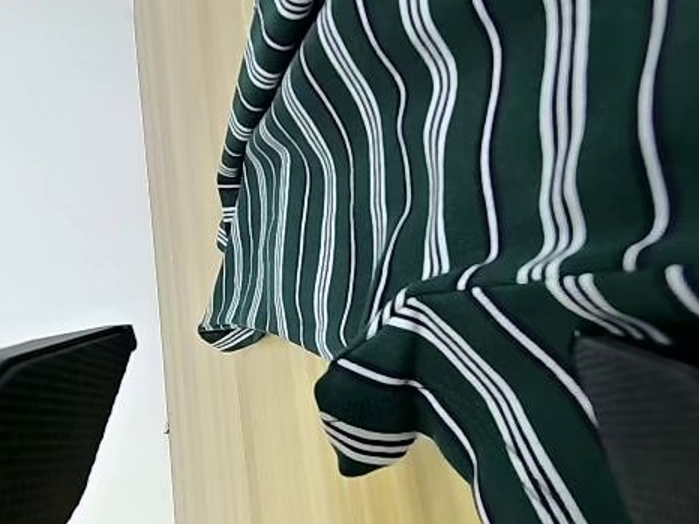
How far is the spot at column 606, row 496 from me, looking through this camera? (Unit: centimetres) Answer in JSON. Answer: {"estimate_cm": 7.4}
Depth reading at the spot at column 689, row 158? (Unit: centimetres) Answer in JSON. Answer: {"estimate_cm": 6.6}
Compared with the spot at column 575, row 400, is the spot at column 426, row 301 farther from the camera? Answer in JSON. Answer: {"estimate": true}
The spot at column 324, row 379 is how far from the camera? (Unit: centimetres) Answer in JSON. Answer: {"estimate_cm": 11.5}
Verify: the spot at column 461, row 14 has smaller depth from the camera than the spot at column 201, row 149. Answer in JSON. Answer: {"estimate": true}
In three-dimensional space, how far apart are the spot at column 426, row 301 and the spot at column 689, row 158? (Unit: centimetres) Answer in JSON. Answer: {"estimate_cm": 5.2}
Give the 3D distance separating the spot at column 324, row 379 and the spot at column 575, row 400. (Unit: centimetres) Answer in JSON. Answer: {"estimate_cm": 5.9}
